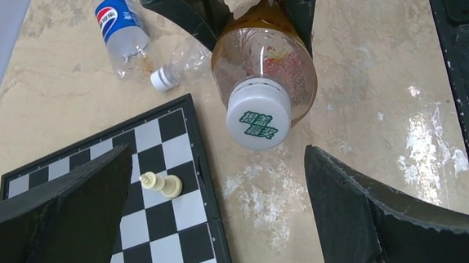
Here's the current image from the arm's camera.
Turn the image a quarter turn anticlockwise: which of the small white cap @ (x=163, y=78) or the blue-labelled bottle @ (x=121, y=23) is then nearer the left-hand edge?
The blue-labelled bottle.
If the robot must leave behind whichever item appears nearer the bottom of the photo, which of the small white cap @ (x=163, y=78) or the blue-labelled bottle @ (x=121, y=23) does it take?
The blue-labelled bottle.
